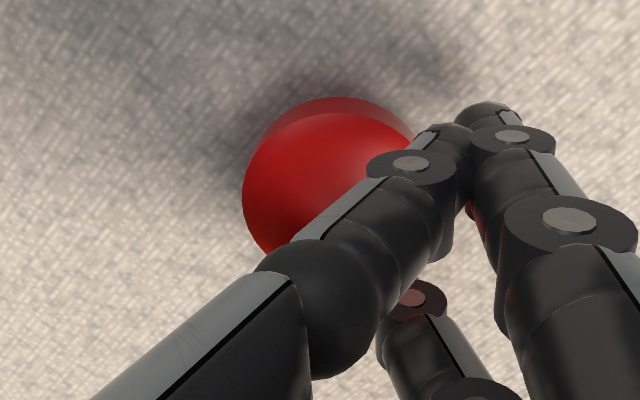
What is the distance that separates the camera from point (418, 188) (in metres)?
0.094

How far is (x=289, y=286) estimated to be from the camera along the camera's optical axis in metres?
0.069

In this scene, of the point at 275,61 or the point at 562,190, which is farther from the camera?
the point at 275,61

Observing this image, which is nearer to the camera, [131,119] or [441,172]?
[441,172]

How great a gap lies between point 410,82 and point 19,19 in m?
0.103

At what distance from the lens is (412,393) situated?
10.7 cm

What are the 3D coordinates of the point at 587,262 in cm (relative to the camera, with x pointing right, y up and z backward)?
(3.3, -0.8, -6.9)

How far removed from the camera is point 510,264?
3.13 inches

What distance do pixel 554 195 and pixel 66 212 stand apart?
0.142 m

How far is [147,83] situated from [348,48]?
5.5cm

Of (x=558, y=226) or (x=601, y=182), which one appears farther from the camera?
(x=601, y=182)

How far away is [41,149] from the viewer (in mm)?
163

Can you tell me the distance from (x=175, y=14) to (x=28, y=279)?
0.103m

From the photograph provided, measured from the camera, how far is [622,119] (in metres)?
0.152

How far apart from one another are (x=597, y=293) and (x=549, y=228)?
15 millimetres

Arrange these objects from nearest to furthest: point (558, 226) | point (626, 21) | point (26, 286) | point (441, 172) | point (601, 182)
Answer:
point (558, 226) < point (441, 172) < point (626, 21) < point (601, 182) < point (26, 286)

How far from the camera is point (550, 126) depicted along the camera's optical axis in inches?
6.05

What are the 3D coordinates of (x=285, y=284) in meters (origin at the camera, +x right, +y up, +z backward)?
(-0.004, -0.010, -0.069)

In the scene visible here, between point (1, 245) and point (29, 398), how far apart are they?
0.224 ft

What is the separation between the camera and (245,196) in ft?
0.498

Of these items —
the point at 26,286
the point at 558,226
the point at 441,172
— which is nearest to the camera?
the point at 558,226

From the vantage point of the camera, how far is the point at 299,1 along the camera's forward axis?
141 millimetres

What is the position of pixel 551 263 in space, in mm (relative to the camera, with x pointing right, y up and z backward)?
(29, -8, -71)
